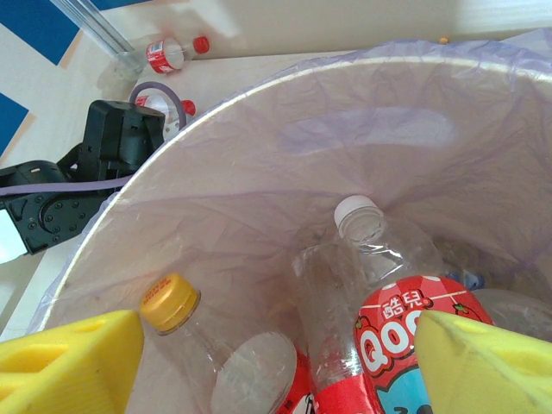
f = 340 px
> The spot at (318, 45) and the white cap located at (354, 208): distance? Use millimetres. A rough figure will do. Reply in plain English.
The distance of the spot at (318, 45) from the white cap located at (354, 208) is about 464 mm.
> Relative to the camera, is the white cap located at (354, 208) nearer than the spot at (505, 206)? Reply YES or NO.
NO
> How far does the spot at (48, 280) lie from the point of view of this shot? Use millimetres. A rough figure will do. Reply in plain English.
Looking through the camera, the spot at (48, 280) is about 633 mm away.
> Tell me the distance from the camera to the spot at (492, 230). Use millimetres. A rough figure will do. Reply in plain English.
Measured from the camera, the spot at (492, 230) is 189 mm away.
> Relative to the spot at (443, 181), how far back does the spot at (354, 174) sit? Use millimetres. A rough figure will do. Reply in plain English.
Seen from the camera, the spot at (354, 174) lies further off than the spot at (443, 181) by about 29 mm.
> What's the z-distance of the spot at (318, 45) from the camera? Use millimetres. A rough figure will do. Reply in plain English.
The spot at (318, 45) sits 585 mm from the camera.
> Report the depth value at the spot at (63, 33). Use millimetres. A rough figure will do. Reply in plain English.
The picture puts the spot at (63, 33) at a depth of 682 mm.
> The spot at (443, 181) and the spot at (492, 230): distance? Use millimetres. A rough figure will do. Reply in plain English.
The distance of the spot at (443, 181) from the spot at (492, 230) is about 44 mm.
